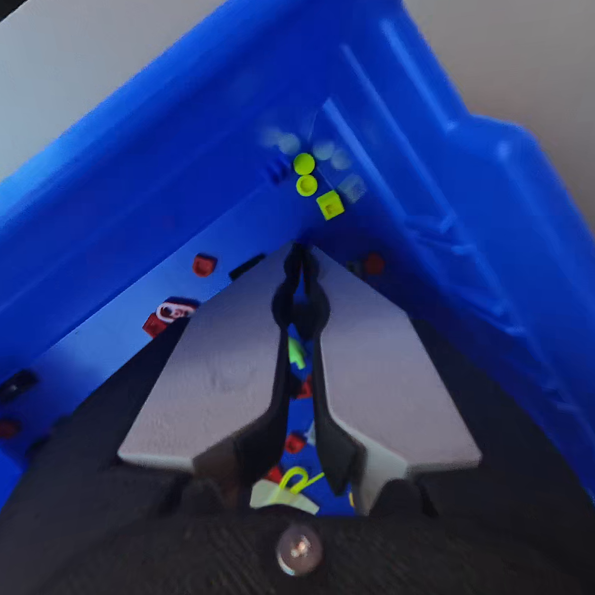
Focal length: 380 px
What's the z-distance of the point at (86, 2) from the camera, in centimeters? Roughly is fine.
13 centimeters
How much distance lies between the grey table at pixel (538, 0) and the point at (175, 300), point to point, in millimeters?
180 millimeters
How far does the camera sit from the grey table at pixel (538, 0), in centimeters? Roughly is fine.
14 centimeters
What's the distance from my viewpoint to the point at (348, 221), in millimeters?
152 millimeters
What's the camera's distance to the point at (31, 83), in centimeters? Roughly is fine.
14 centimeters
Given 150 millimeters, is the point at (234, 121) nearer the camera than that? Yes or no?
yes
